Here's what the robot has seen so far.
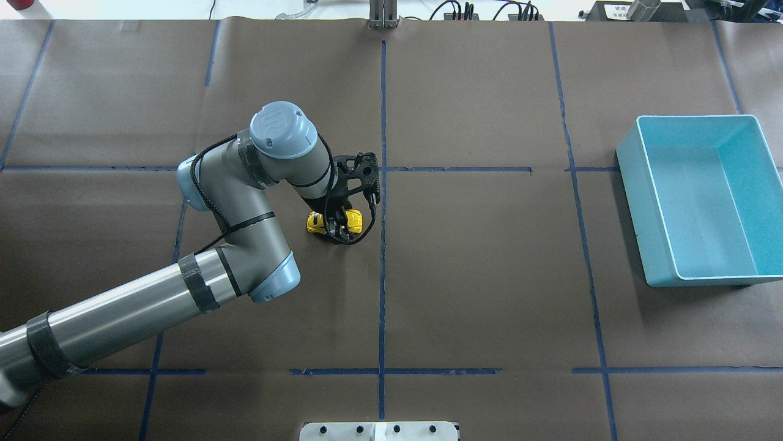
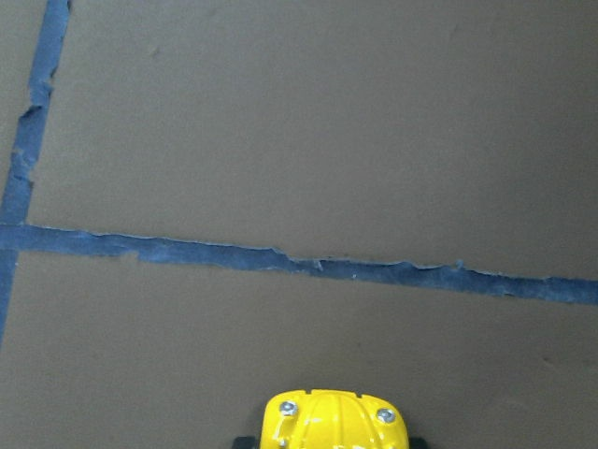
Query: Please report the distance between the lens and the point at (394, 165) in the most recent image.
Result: 0.173 m.
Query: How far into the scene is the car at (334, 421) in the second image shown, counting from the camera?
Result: 0.136 m.
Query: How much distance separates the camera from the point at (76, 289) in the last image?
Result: 0.156 m.
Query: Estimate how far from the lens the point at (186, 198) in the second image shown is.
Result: 0.165 m.
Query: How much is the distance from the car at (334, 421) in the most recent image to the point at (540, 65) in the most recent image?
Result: 0.168 m.
